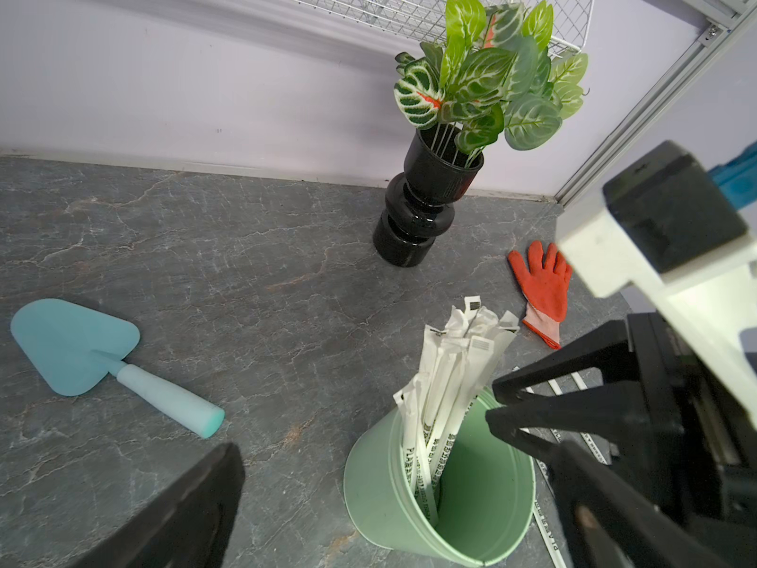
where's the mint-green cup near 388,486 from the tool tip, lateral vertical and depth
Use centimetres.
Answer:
Left 0 cm; down 12 cm; forward 6 cm.
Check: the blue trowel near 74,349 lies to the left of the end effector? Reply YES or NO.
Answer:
YES.
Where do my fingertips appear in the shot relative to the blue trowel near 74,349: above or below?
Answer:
Below.
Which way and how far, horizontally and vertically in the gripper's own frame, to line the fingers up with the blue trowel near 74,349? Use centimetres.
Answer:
Left 29 cm; down 10 cm.
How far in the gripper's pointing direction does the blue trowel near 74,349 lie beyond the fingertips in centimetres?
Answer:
17 cm.
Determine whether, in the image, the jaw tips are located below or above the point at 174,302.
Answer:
Below.
